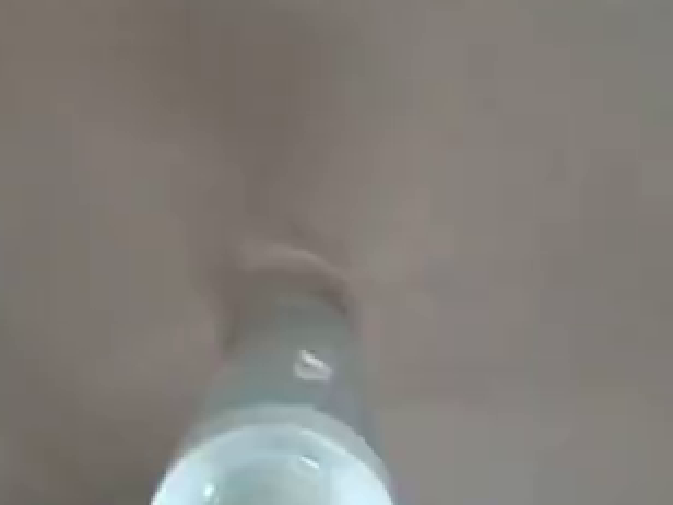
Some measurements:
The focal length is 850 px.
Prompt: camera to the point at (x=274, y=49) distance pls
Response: 15.6 in.

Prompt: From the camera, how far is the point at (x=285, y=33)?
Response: 15.6 in.

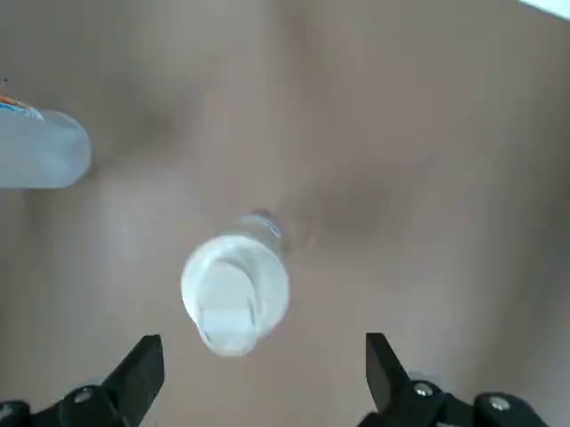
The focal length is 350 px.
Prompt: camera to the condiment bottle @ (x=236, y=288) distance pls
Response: 8.6 in.

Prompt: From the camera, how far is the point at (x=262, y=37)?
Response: 15.6 in.

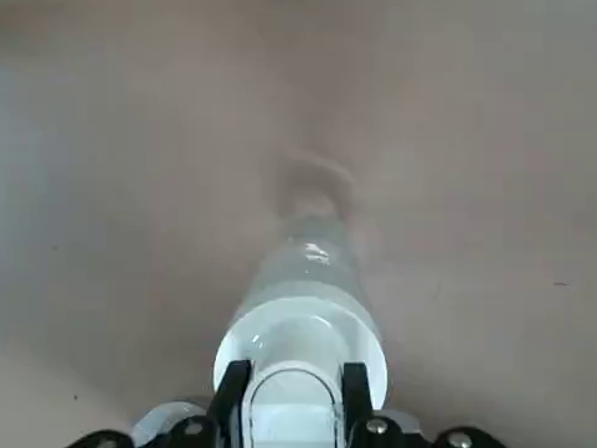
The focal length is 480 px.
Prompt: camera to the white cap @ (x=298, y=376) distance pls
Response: 5.4 in.

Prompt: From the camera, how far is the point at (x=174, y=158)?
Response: 15.7 in.

